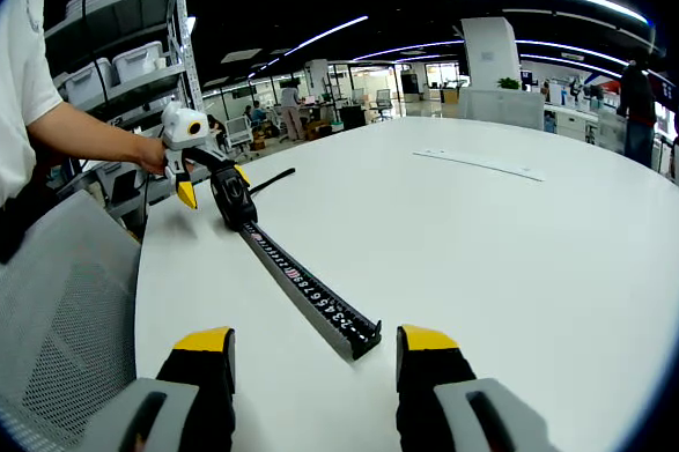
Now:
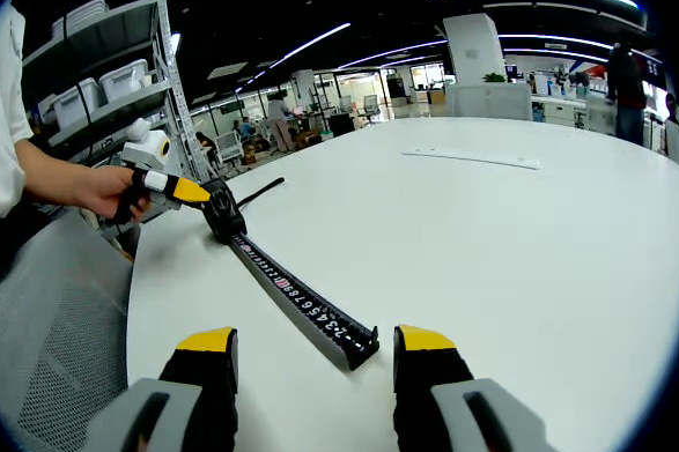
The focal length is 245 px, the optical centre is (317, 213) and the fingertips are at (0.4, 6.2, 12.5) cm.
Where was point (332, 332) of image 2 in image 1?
[338, 323]
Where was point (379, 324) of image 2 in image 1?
[382, 318]
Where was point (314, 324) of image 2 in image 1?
[322, 314]
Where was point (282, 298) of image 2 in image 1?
[292, 289]
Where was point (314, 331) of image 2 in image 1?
[321, 321]
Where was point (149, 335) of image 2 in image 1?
[157, 322]
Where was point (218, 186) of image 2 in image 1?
[232, 174]
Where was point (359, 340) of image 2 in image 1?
[363, 332]
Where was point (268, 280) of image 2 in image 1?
[279, 270]
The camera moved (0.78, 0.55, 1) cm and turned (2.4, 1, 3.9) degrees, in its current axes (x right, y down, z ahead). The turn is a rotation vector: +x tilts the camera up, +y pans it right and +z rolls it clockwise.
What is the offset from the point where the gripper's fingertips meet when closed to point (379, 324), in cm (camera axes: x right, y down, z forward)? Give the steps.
Same point in image 1: (382, 318)
Lens distortion: small
Without the rotation = (382, 318) rotated by (-2.4, -1, -3.9) degrees = (386, 325)
Parallax in x = 386 − 379 = 7 px, too small to triangulate
Depth by eye ≈ 15.3 cm
Right of the camera ≈ 4.3 cm
Down from the camera ≈ 7.6 cm
From the fingertips = (right, down, depth) − fingertips = (4.3, 7.6, 15.3) − (0.4, 6.2, 12.5) = (3.9, 1.4, 2.8) cm
Between the fingers? no
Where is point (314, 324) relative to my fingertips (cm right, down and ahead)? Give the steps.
Same point in image 1: (322, 314)
Lens distortion: too large to triangulate
Depth by eye ≈ 15.2 cm
Right of the camera ≈ -0.2 cm
Down from the camera ≈ 7.4 cm
From the fingertips = (right, down, depth) − fingertips = (-0.2, 7.4, 15.2) − (0.4, 6.2, 12.5) = (-0.6, 1.2, 2.7) cm
Between the fingers? no
